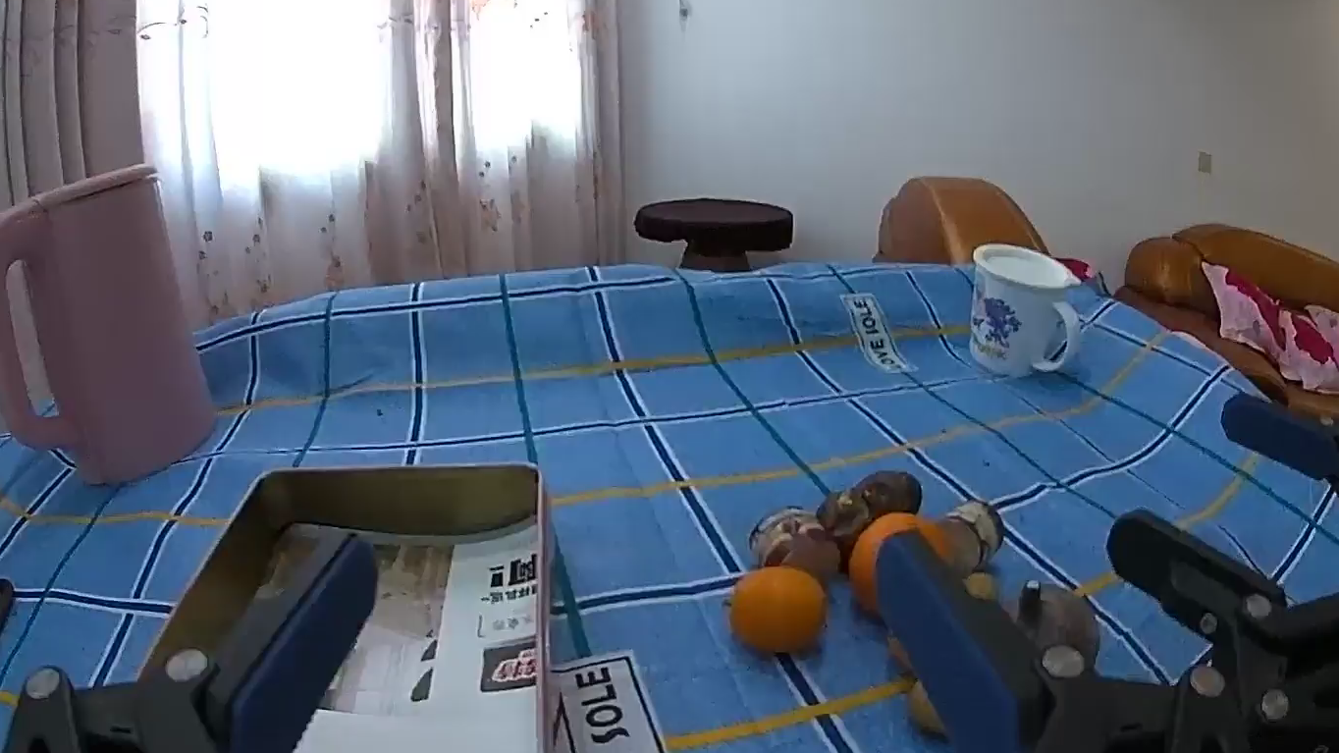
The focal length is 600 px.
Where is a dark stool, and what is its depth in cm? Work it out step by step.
Pixel: (719, 231)
Opposite edges: (635, 228), (791, 240)
Span in the image = sqrt((791 - 635)**2 + (240 - 228)**2) = 156 px
True span ~ 57.6 cm
Distance = focal length * true span / span in the image = 600 * 57.6 / 156 = 221.5 cm
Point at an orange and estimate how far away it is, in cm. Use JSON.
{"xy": [778, 603], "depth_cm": 21.3}
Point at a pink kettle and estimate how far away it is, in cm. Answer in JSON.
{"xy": [119, 354], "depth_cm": 30.6}
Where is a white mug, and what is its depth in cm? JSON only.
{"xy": [1019, 310], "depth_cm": 42.6}
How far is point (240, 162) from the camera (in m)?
0.948
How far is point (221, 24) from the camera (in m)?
0.793
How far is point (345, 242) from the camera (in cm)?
124.8
